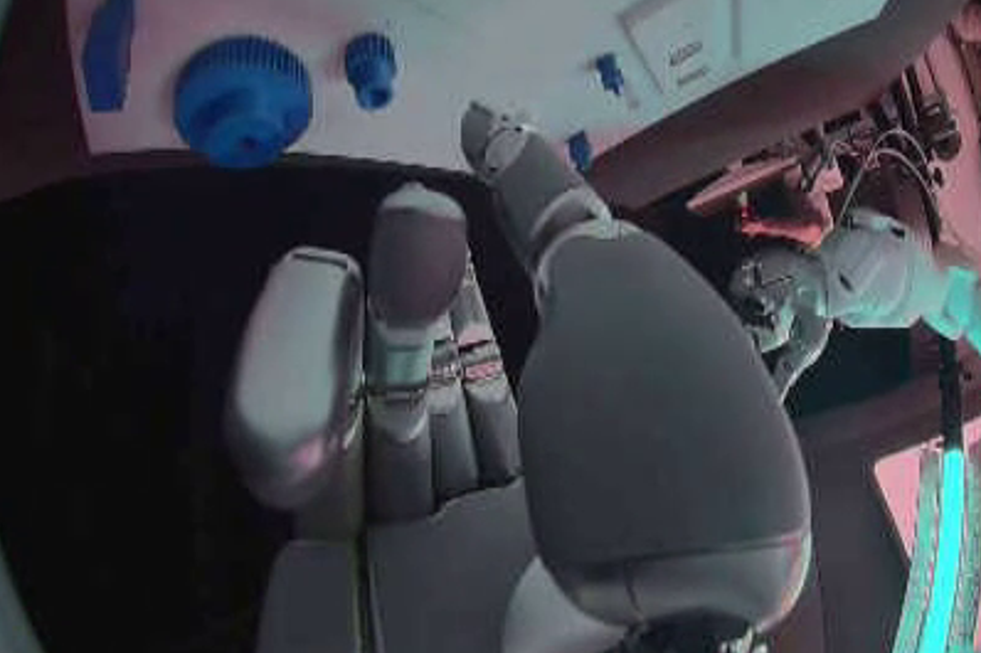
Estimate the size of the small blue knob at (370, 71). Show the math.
True span ≈ 2.7 cm
Endpoints: (370, 33), (370, 109)
Apparent span = 109 - 33 = 76 px
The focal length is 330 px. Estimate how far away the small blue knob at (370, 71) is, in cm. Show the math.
Depth = focal length * true span / apparent span = 330 * 2.7 / 76 = 11.7 cm
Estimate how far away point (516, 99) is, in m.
0.20
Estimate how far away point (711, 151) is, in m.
0.47
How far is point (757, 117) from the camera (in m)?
0.36
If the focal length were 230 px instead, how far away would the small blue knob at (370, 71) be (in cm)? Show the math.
Depth = focal length * true span / apparent span = 230 * 2.7 / 76 = 8.2 cm
